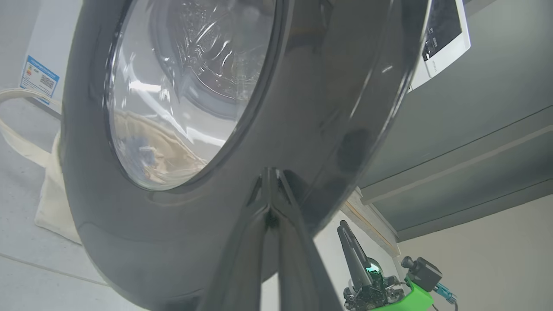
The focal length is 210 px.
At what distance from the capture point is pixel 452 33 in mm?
470

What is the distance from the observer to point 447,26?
45.8 centimetres
